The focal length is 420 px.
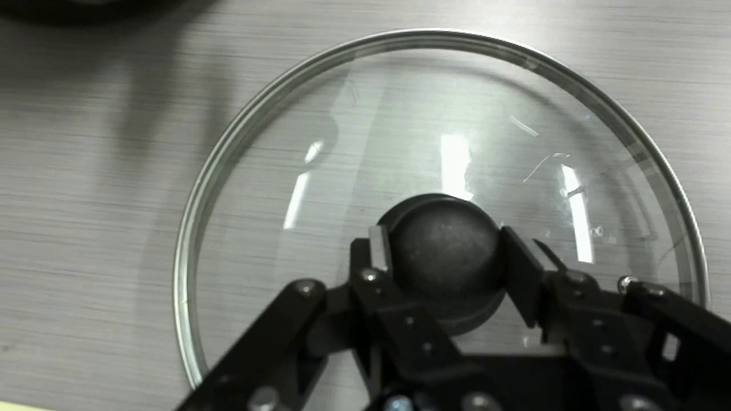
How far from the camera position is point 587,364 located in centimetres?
8.5

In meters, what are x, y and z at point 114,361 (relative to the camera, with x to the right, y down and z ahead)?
(-0.139, 0.085, 0.232)

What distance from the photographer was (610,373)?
0.082 meters

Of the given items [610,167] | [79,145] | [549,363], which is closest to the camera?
[549,363]

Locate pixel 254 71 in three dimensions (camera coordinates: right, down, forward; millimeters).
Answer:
(-69, -83, 257)

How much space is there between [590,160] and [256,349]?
20.6 cm

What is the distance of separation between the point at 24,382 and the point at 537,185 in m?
0.303

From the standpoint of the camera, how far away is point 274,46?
0.260 meters

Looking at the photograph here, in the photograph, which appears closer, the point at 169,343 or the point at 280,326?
the point at 280,326

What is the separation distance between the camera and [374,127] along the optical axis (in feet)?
0.788

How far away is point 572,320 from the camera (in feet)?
0.326

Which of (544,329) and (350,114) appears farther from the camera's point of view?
(350,114)

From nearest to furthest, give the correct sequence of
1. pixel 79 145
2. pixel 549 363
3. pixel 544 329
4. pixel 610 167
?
pixel 549 363
pixel 544 329
pixel 610 167
pixel 79 145

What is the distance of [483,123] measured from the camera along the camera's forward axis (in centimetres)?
23.6

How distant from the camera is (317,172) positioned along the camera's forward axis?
238 mm

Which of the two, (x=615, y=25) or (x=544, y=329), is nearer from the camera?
(x=544, y=329)

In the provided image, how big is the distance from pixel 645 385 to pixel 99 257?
0.264 meters

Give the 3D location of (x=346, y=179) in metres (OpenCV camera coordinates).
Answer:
(-0.011, -0.016, 0.236)

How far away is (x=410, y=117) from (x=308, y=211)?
7.9 cm

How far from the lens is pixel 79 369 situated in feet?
0.762

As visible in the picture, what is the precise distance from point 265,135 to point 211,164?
39 mm

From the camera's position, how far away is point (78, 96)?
26.3 centimetres

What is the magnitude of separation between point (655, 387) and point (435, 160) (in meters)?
0.168
